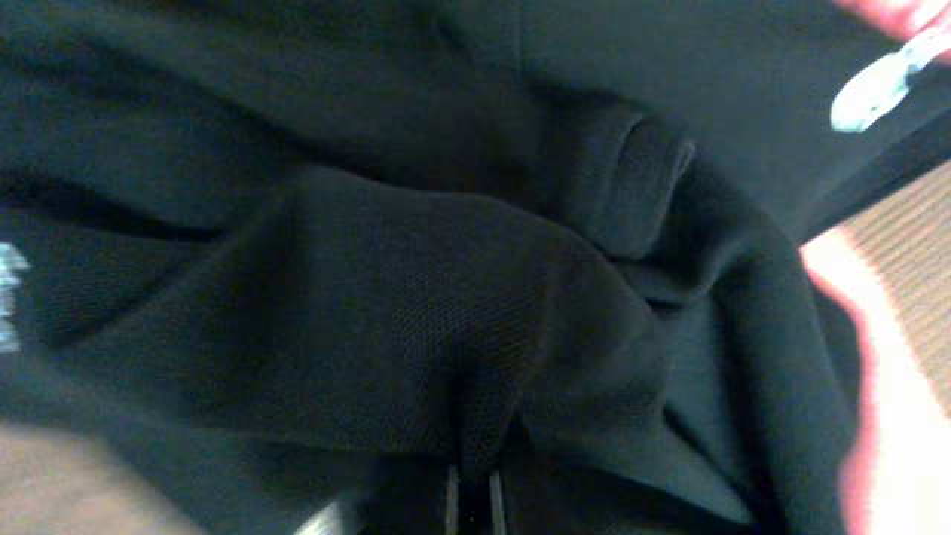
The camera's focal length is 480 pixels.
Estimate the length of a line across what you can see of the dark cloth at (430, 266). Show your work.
True span ~ 23.9 cm
Opposite edges: (33, 266), (800, 266)
Apparent span = 800 - 33 = 767 px
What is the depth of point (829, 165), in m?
0.186
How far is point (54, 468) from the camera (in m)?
0.161
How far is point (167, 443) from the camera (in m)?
0.150
